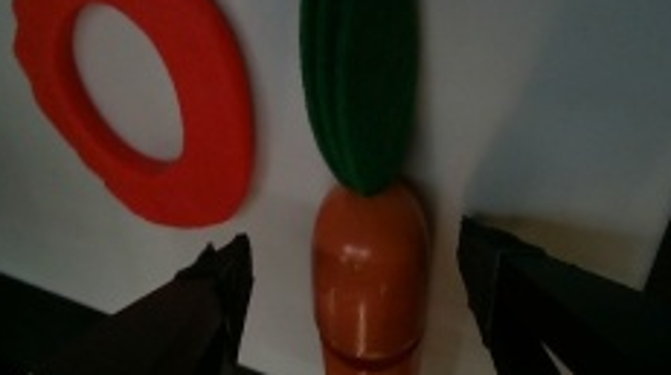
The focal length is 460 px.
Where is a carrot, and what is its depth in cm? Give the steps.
Location: (370, 306)
Opposite edges: (315, 316), (425, 316)
Apparent size = 425 − 315 = 110 px
True size ≈ 3.5 cm
Distance = focal length × true size / apparent size = 460 × 3.5 / 110 = 14.6 cm
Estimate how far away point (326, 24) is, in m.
0.12
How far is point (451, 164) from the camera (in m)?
0.14
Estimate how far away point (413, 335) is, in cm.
14.6
